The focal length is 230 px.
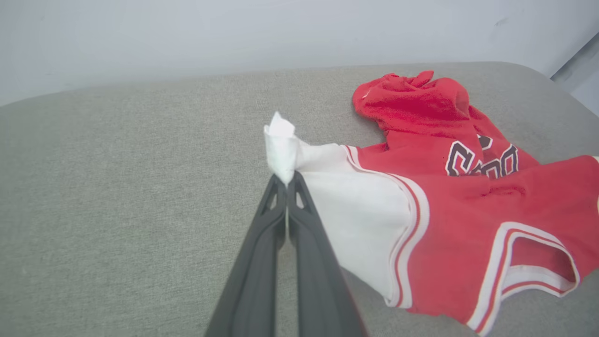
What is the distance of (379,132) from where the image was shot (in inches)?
11.85

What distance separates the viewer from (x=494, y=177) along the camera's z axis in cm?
24.7

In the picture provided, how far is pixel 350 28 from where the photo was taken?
519 millimetres

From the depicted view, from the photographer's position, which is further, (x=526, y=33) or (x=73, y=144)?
(x=526, y=33)

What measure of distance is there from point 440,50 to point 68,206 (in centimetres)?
83.3

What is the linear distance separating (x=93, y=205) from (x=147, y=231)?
67mm

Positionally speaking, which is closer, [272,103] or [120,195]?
[120,195]

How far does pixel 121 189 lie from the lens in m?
0.228

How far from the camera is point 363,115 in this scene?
30.7 centimetres

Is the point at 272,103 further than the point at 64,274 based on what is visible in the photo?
Yes

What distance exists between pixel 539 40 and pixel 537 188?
0.808m

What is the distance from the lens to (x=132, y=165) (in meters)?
0.246

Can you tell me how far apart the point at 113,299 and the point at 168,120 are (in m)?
0.202

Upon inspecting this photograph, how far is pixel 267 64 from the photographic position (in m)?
0.542

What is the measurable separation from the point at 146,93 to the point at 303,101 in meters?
0.232

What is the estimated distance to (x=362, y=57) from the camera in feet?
1.930

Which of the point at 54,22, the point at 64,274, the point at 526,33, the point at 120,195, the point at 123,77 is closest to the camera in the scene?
the point at 64,274

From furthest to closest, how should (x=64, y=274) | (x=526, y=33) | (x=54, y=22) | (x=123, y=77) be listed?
1. (x=526, y=33)
2. (x=123, y=77)
3. (x=54, y=22)
4. (x=64, y=274)

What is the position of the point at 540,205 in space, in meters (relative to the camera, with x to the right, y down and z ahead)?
(0.248, 0.044, 0.219)

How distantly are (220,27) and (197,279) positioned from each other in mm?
461

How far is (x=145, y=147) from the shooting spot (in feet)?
0.861

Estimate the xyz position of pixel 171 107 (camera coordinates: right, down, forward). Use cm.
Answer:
(-17.2, -7.4, 31.0)

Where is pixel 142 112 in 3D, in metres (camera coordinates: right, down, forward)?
(-0.208, -0.067, 0.303)
